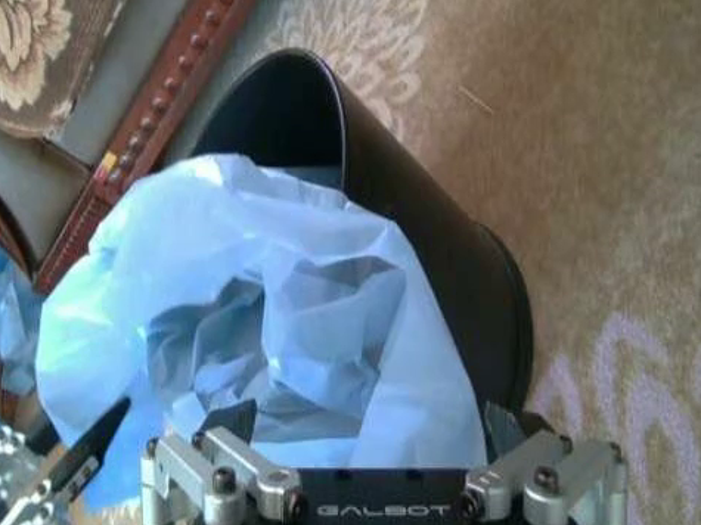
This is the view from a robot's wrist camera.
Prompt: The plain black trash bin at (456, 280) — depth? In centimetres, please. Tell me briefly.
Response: The depth is 36.0 centimetres.

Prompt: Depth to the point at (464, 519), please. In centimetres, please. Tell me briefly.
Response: Depth: 12.6 centimetres.

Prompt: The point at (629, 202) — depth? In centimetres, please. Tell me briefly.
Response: Maybe 41.7 centimetres.

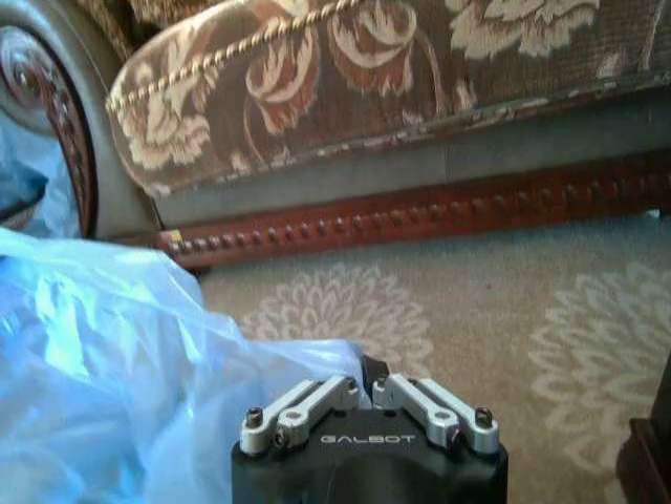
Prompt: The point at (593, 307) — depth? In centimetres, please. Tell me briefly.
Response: The depth is 59.2 centimetres.

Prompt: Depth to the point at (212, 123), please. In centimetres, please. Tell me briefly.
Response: Depth: 60.4 centimetres.

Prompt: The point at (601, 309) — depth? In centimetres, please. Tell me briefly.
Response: Maybe 58.5 centimetres.

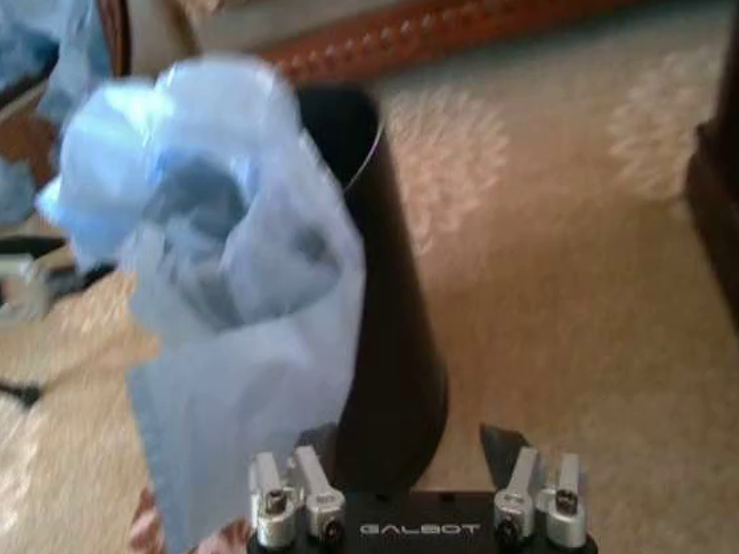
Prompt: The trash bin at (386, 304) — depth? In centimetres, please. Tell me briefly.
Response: The depth is 35.7 centimetres.

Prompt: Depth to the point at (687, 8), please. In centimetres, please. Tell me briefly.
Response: Depth: 81.4 centimetres.

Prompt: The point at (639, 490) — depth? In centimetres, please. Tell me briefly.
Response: Maybe 37.0 centimetres.

